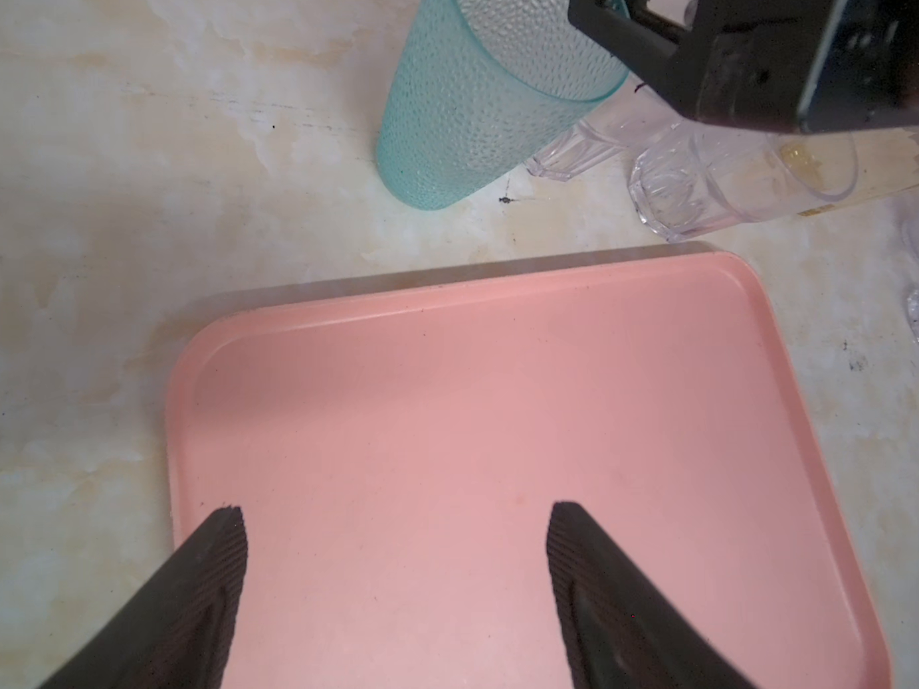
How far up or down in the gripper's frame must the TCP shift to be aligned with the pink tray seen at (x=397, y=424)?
6.7 centimeters down

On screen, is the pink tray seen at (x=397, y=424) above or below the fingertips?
above

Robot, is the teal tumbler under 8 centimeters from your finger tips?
no

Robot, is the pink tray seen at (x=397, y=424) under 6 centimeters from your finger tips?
no

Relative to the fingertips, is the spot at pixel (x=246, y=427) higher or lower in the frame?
higher

